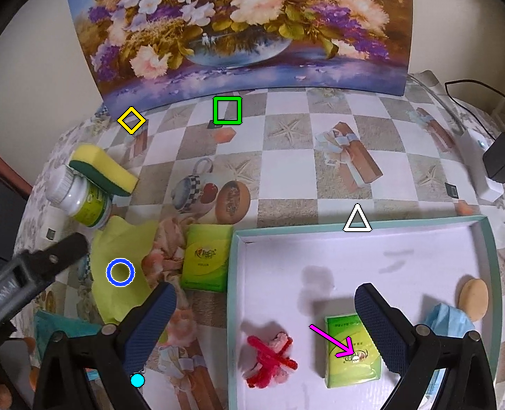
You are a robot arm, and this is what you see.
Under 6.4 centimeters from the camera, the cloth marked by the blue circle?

No

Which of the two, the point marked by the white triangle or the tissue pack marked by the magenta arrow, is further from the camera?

The point marked by the white triangle

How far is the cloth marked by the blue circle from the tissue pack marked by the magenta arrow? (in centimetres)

20.5 centimeters

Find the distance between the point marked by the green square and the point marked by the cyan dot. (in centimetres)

38.4 centimeters

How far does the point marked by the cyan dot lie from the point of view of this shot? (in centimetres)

15.5 centimeters

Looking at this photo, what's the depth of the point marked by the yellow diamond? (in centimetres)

37.5 centimeters

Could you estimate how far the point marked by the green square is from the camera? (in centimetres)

31.0 centimeters

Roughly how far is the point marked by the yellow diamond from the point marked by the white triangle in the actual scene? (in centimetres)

44.6 centimeters

